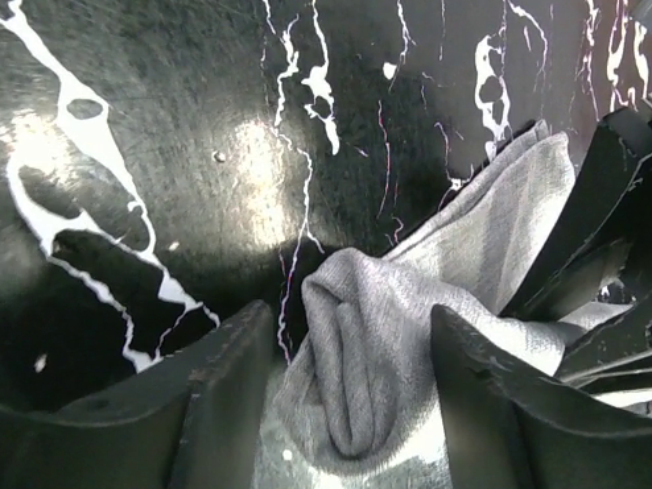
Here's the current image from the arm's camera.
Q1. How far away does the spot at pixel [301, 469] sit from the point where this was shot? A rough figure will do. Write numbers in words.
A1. Ninety-nine millimetres

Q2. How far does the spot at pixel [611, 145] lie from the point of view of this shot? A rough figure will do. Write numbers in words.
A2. One hundred fifty-five millimetres

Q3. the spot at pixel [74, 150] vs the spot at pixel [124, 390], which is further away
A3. The spot at pixel [74, 150]

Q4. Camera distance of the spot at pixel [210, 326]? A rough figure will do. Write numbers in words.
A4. One hundred forty-four millimetres

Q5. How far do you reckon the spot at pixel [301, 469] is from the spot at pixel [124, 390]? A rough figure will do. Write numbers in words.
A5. Thirty-eight millimetres

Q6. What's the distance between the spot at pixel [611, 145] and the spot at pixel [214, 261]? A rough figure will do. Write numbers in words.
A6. One hundred twenty-five millimetres

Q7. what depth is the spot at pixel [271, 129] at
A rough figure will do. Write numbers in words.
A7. One hundred forty-six millimetres

